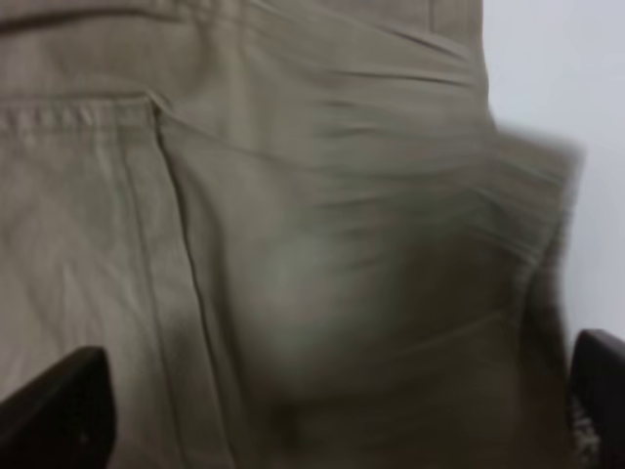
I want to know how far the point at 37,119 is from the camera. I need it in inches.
7.5in
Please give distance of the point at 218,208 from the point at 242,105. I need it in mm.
38mm
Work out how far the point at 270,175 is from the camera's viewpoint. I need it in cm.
21.6cm
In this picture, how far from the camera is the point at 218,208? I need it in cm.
21.0cm
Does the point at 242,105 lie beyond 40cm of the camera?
no
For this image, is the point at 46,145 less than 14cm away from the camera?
no
